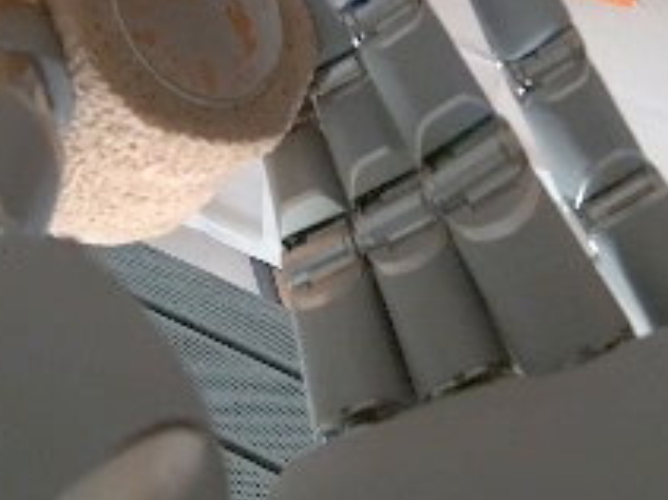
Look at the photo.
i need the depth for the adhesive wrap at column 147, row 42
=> 0.113 metres
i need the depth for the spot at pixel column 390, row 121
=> 0.122 metres
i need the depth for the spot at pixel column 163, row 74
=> 0.113 metres
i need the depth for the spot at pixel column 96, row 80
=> 0.109 metres
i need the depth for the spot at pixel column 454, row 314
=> 0.109 metres
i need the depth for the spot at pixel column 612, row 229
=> 0.111 metres
